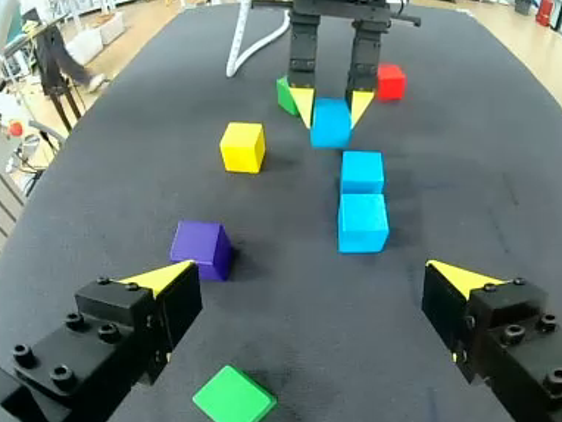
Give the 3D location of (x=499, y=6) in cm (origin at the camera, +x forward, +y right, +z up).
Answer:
(280.1, 299.8, 274.3)

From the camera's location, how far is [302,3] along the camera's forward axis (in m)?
0.185

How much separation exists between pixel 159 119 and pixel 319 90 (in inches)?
7.46

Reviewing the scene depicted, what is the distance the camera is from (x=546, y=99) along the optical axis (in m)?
0.306

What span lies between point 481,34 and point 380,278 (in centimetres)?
54.6

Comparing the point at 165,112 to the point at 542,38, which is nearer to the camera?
the point at 165,112

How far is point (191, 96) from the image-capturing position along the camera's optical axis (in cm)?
35.0

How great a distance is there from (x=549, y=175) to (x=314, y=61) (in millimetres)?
266

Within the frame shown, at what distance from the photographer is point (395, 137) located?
282mm

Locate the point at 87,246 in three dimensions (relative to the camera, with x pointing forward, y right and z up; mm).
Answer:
(231, -167, -37)

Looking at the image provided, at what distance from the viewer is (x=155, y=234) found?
0.236 metres

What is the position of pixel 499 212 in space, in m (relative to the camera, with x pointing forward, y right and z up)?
(0.218, 0.183, -0.009)

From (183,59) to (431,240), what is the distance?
41.4 cm

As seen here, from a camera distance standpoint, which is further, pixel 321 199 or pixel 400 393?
pixel 321 199

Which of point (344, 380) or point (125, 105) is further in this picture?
point (125, 105)

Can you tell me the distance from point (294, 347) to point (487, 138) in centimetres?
27.6

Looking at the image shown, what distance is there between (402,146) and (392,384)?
0.210 m

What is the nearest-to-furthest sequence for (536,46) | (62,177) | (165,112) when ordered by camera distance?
(62,177) → (165,112) → (536,46)

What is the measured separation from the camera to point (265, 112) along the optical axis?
1.044 feet

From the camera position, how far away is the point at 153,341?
0.077 meters

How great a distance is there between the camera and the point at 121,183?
27.2cm

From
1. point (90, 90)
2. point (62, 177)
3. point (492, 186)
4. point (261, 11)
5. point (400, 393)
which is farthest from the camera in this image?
point (90, 90)

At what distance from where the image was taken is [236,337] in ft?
0.613
